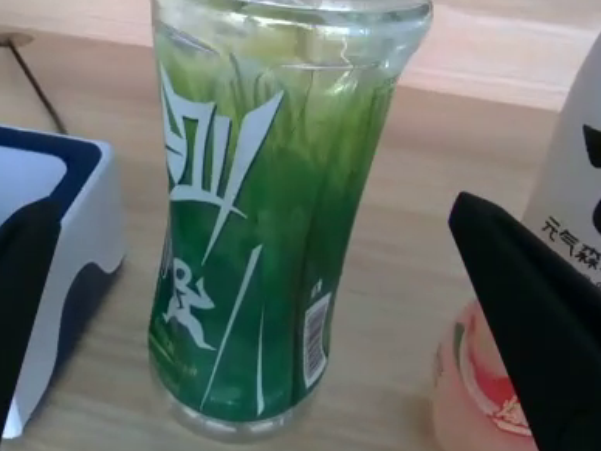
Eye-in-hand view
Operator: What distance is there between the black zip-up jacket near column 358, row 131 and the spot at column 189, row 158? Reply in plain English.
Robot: This image doesn't seem to have a black zip-up jacket in it.
Operator: what is distance of the green bottle near column 270, row 217 to the camera
Reply in plain English.
Robot: The camera is 13.5 centimeters from the green bottle near column 270, row 217.
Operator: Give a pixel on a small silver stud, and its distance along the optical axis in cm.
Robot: I can't see the small silver stud here.
